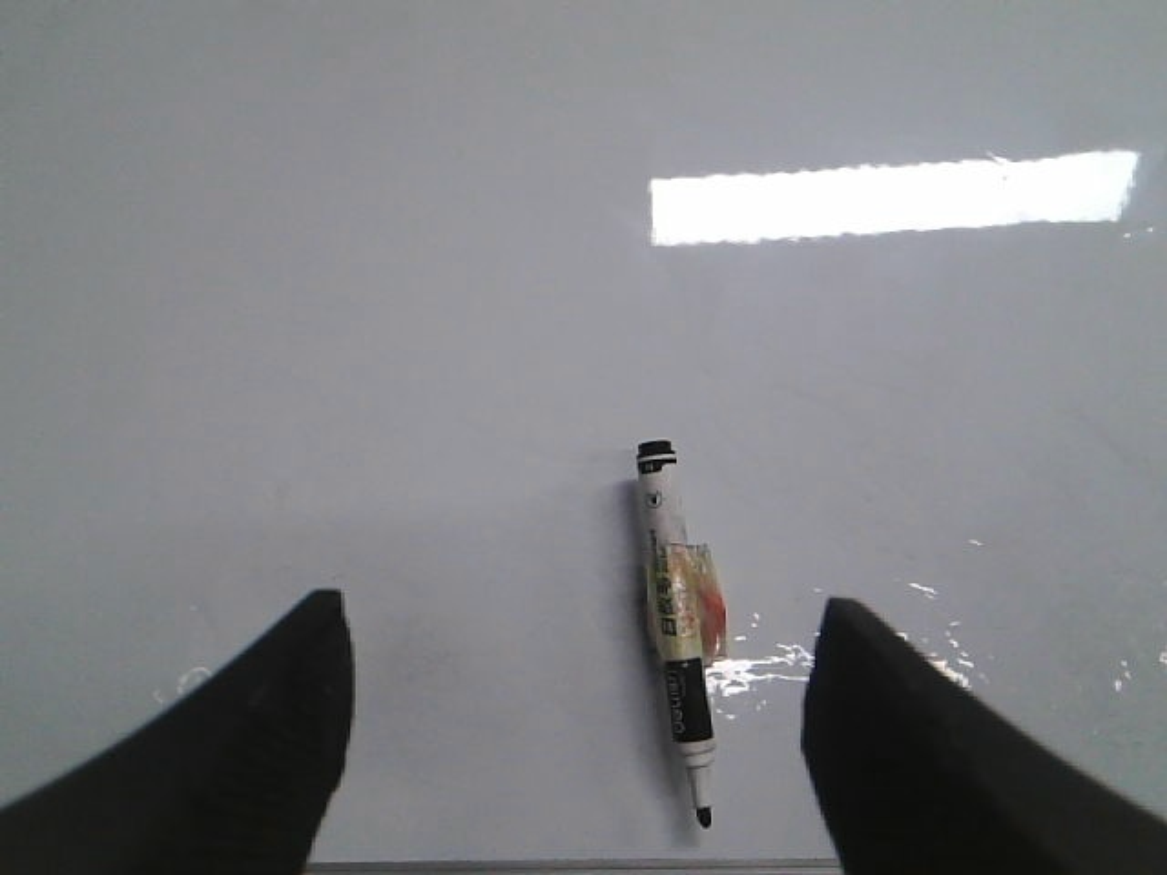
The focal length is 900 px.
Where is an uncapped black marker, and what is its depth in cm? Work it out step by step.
Position in the image: (681, 618)
Edges: (647, 636), (726, 631)
Size in pixels = √((726 − 647)² + (636 − 631)²) = 79 px
True size ≈ 3.1 cm
Distance = focal length × true size ÷ size in pixels = 900 × 3.1 ÷ 79 = 35.3 cm
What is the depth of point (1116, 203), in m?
0.389
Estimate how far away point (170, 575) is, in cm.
36.2
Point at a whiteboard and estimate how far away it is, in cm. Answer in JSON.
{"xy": [365, 274], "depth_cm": 38.9}
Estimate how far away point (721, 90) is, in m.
0.405
